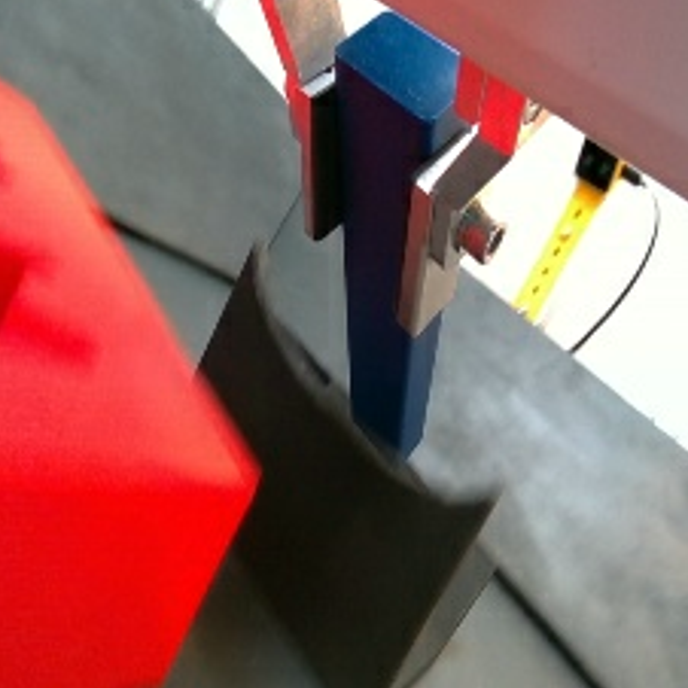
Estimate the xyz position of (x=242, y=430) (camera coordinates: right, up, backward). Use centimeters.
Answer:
(-4.0, -2.5, -18.6)

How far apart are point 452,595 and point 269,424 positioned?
110 millimetres

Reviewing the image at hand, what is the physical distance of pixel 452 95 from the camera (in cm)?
11.1

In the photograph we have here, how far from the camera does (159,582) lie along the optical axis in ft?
0.334

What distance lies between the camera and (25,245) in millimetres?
123

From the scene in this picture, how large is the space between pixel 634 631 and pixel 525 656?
3.87 inches

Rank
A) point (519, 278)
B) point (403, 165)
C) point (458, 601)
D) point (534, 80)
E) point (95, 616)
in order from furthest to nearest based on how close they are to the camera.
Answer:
point (519, 278) → point (458, 601) → point (403, 165) → point (95, 616) → point (534, 80)

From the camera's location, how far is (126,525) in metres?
0.089

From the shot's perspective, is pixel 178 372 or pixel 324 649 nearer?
pixel 178 372

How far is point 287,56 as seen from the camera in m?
0.120

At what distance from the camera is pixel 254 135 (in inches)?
20.87

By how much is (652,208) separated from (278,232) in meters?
0.429

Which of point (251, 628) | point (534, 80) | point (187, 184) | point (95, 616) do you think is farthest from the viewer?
point (187, 184)

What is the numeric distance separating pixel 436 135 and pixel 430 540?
0.288ft

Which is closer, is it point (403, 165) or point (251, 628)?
point (403, 165)

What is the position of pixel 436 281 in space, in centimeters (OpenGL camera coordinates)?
(2.4, 1.2, -12.5)

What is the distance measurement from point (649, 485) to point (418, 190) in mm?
378

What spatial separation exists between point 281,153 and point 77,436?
0.523m

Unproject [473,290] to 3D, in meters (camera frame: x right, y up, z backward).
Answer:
(0.137, 0.042, -0.505)

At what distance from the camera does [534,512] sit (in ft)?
1.202

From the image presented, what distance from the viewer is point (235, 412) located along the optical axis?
189mm

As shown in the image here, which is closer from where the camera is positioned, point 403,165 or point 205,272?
point 403,165

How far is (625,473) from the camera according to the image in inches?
15.29
